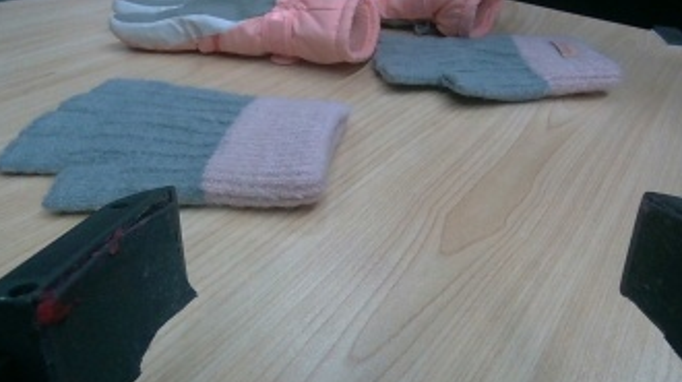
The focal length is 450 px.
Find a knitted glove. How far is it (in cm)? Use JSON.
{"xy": [515, 69], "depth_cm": 29.3}
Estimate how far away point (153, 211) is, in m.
0.08
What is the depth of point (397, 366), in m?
0.14
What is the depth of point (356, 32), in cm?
30.6
